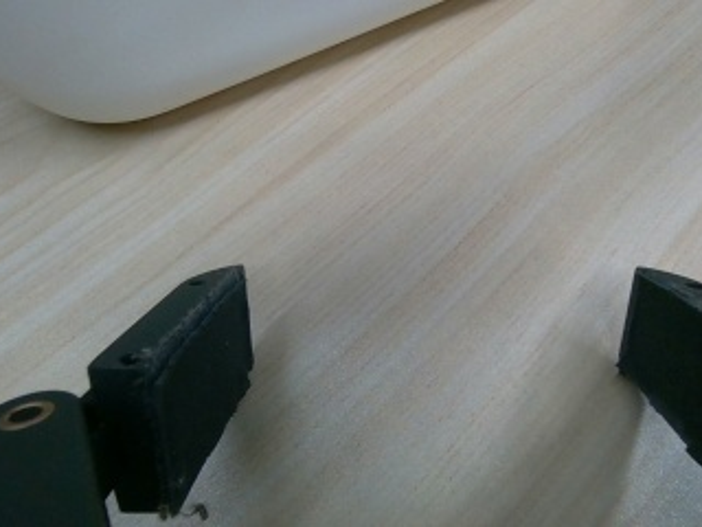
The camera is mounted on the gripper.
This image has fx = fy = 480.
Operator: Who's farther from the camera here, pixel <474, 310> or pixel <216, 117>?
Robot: pixel <216, 117>
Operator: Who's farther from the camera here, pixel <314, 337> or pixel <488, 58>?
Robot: pixel <488, 58>
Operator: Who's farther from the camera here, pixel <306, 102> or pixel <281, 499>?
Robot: pixel <306, 102>
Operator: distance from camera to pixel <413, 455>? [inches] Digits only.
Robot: 3.9
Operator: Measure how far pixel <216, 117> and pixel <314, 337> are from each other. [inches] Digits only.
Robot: 3.2
